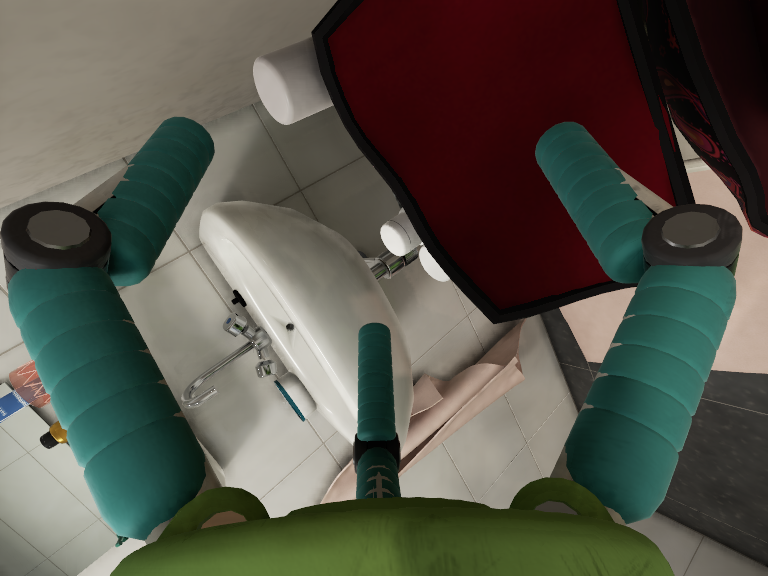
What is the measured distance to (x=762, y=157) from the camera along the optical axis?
246mm

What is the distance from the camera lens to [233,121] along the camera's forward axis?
893mm

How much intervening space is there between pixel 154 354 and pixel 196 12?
71.4 cm

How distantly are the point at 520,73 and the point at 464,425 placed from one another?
4.122ft

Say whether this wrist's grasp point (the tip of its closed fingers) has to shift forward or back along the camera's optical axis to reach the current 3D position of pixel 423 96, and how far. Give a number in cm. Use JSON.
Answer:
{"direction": "forward", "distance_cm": 11.3}

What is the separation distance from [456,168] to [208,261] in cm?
77.8

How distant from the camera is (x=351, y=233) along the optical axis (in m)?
1.062

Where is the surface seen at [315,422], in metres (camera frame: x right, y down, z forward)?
(-0.182, 0.358, 1.042)

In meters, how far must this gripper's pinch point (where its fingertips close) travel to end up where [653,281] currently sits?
0.081

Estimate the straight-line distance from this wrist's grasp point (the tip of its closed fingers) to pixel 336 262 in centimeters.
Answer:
48.4

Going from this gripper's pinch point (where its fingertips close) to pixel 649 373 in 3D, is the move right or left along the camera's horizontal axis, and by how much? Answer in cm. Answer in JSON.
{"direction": "right", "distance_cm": 4.2}

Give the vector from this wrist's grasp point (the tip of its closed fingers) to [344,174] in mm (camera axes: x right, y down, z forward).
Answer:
(-103, -281, 913)

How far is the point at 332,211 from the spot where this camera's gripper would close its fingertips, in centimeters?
92.9

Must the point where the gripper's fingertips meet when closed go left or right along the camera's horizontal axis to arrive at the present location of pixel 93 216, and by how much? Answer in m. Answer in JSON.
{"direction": "left", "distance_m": 0.047}

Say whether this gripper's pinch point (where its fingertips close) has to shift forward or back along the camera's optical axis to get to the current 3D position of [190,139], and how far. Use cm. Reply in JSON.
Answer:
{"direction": "back", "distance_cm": 3.4}

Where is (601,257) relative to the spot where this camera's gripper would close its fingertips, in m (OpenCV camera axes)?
(0.047, 0.015, -0.049)

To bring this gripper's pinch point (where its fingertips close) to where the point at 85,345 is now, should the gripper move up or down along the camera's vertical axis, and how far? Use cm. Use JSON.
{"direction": "down", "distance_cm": 2.9}

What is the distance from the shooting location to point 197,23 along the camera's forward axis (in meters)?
0.352

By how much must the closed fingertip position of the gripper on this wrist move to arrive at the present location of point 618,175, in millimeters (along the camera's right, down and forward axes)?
(53, -3, -43)

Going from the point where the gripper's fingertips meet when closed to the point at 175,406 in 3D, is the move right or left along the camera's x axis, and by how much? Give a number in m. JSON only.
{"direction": "left", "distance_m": 0.029}
